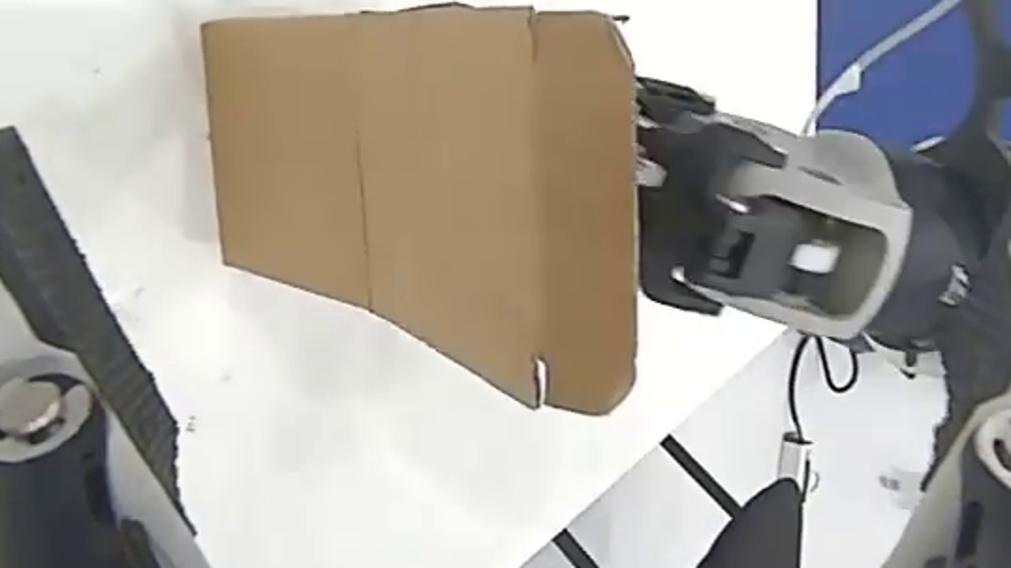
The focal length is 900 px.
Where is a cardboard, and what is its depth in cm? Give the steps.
Pixel: (442, 172)
Endpoints: (419, 10), (419, 337)
Size in pixels = 337 - 10 = 327 px
Actual size: about 7.6 cm
Distance = focal length * actual size / size in pixels = 900 * 7.6 / 327 = 20.9 cm
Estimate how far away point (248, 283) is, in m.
0.305
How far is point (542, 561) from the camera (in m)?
1.721
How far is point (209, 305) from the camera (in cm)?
29.1
